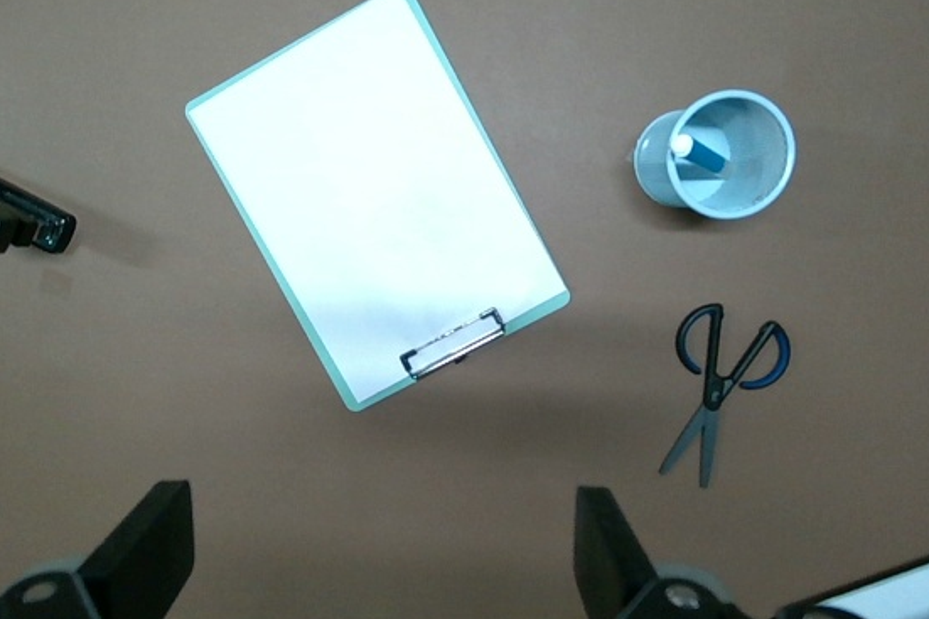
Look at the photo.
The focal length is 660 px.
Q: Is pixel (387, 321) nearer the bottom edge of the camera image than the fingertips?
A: no
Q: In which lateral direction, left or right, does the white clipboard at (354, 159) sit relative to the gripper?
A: left
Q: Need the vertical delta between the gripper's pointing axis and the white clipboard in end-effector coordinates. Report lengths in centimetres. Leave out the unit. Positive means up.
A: 10.3
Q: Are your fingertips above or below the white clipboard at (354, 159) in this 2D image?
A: below
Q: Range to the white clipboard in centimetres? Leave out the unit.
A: 56.4
